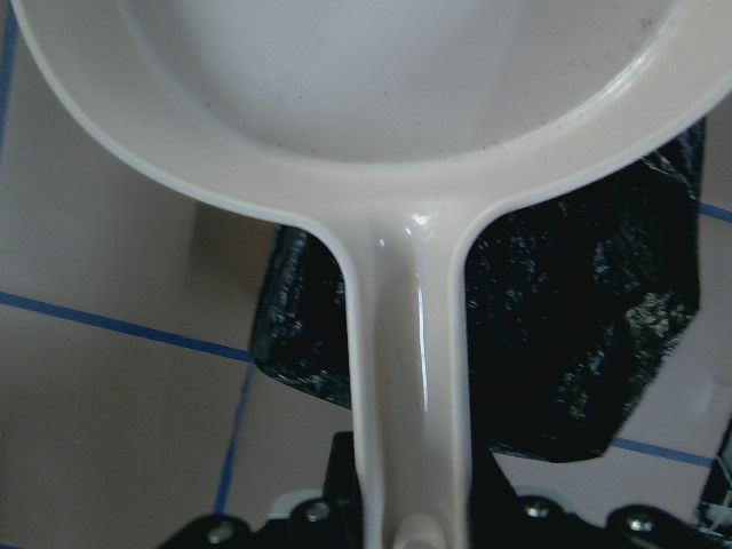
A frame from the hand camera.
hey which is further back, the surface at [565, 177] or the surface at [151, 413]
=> The surface at [151, 413]
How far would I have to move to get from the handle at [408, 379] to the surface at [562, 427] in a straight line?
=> 22.8 centimeters
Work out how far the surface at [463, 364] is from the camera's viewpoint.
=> 13.3 centimeters
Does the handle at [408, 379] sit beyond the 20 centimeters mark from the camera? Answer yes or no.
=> No
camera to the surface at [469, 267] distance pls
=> 31.1 centimeters
